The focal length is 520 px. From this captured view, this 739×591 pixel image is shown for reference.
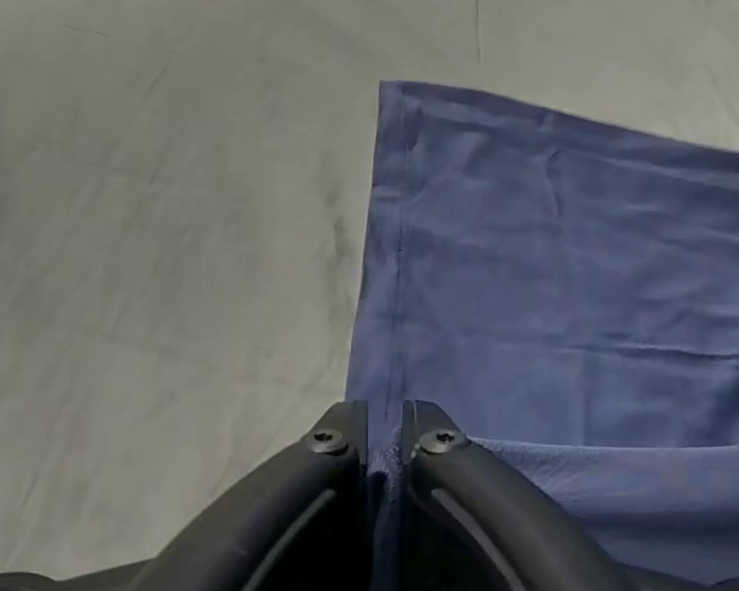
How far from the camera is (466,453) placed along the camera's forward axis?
90 mm

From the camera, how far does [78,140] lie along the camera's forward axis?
0.815 feet

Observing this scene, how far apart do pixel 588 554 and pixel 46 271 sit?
0.230 metres

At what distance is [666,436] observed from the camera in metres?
0.189

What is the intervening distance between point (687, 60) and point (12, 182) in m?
0.517

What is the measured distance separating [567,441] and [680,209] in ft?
0.534

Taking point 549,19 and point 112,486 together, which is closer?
point 112,486

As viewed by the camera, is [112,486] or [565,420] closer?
[112,486]

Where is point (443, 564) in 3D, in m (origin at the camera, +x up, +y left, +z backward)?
(-0.048, -0.012, -0.083)

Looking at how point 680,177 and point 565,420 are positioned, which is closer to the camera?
point 565,420

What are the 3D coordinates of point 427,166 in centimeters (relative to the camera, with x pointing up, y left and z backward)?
(6.6, -3.0, -25.9)

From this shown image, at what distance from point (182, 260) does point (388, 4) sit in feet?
0.884

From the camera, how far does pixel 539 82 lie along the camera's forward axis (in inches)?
12.40

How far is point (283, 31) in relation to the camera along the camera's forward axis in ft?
1.050

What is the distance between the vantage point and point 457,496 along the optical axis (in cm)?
8.1

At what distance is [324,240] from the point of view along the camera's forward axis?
0.230 m

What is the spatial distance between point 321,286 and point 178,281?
61 millimetres

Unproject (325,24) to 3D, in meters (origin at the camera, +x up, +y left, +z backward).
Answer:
(0.189, 0.032, -0.328)

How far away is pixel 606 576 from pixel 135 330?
188 millimetres

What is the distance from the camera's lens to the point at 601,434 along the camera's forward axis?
0.190 m

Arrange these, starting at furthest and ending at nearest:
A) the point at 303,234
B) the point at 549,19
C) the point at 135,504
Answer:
the point at 549,19 > the point at 303,234 > the point at 135,504

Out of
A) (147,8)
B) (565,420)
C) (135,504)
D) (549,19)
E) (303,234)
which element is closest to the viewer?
(135,504)

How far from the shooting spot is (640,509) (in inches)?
5.11
